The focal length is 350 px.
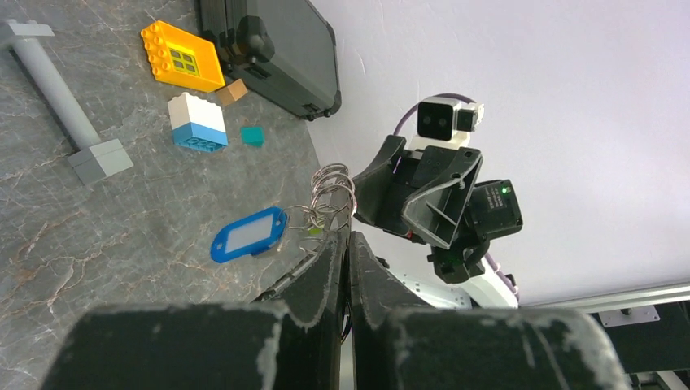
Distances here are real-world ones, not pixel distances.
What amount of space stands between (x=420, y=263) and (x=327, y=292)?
80.3 cm

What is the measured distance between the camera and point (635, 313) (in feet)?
2.76

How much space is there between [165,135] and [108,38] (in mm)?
117

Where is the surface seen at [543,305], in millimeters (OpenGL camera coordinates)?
(437, -249, -789)

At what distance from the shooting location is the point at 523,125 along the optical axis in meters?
0.74

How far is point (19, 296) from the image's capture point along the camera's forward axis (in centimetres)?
25.6

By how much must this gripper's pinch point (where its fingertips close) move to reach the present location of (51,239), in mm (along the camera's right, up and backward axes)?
(-243, -17, -135)

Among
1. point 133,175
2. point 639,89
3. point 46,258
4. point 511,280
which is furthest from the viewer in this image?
point 639,89

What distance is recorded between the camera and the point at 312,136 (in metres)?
0.88

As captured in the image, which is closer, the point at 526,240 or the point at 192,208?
the point at 192,208

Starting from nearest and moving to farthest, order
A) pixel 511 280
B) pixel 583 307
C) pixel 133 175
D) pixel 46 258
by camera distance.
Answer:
pixel 46 258, pixel 133 175, pixel 511 280, pixel 583 307

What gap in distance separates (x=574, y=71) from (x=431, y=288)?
0.52 metres

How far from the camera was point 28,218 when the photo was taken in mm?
274

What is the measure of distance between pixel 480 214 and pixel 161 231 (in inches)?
14.03

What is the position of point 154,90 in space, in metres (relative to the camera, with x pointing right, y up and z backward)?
(-0.241, 0.130, -0.428)

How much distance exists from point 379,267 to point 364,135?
760 millimetres

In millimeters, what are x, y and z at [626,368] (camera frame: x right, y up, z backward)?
(658, -411, -828)

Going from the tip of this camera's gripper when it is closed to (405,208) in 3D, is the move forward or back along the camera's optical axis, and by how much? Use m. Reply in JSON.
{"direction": "forward", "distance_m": 0.115}

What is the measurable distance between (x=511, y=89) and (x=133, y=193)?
715 mm

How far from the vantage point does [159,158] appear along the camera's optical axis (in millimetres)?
407

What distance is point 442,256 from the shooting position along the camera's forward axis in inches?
17.50

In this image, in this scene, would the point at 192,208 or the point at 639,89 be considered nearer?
the point at 192,208

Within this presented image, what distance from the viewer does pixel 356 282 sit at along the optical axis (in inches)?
3.64

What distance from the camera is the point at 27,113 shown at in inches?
11.55

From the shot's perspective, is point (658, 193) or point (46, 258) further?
point (658, 193)

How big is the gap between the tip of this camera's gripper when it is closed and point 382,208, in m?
0.21

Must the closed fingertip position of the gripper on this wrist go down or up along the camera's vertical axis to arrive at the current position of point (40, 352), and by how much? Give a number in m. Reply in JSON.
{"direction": "down", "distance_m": 0.097}
